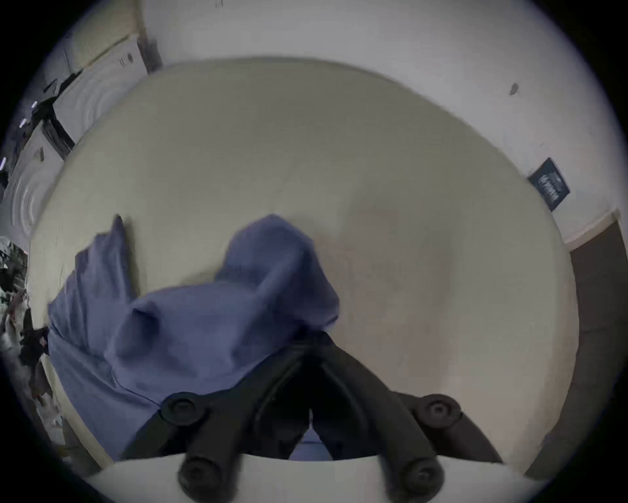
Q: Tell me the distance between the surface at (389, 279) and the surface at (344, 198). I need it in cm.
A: Somewhere around 8.4 centimetres.
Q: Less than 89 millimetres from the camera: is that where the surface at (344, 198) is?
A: no
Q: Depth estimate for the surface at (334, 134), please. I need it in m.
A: That's 0.206 metres.
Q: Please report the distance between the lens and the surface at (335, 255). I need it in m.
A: It's roughly 0.151 metres from the lens.
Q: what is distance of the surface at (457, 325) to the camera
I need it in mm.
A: Somewhere near 136 millimetres.
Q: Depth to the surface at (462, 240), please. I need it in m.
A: Depth: 0.165 metres.
